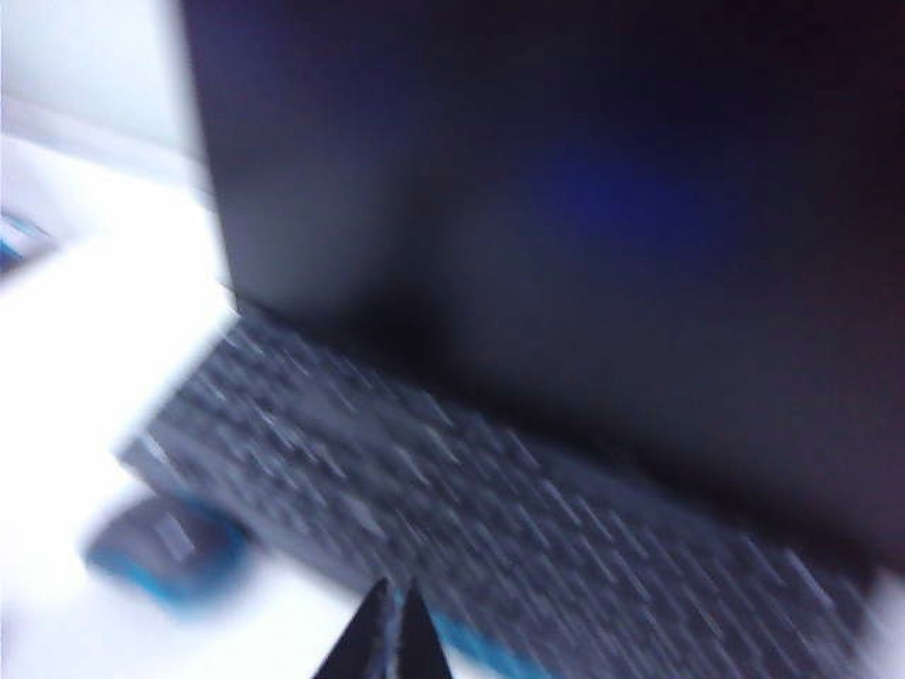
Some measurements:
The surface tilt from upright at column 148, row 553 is 74 degrees.
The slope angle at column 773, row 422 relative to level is 83 degrees.
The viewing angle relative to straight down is 46 degrees.
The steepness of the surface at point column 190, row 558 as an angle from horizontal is 25 degrees.
